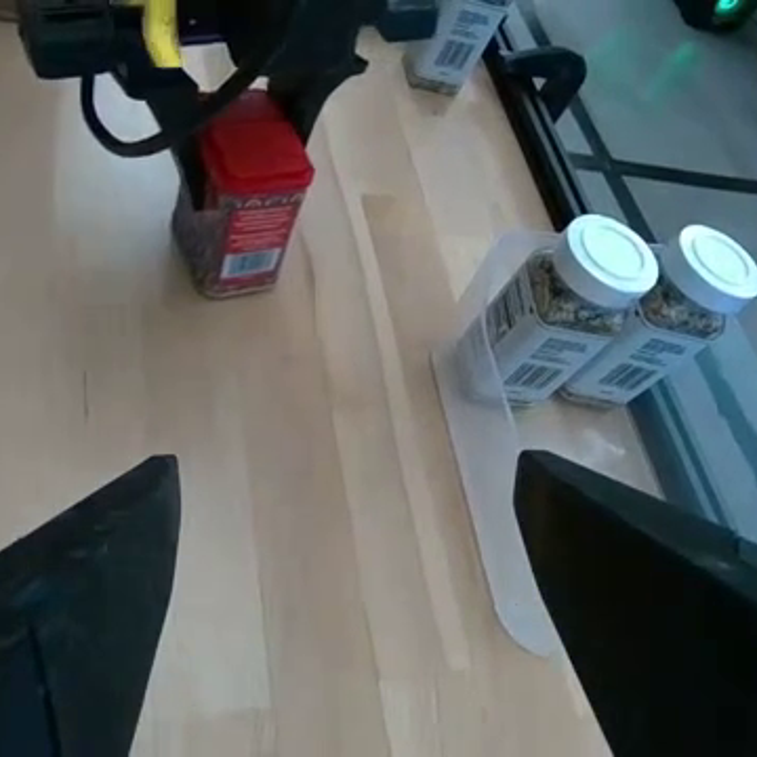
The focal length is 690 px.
(1) Would the red-lidded spice box at x=230, y=238 sit on the left once the photo is rotated through 180 degrees?
Solution: No
(2) Would turning the camera right swing it toward or away from the red lid?
Solution: Away from
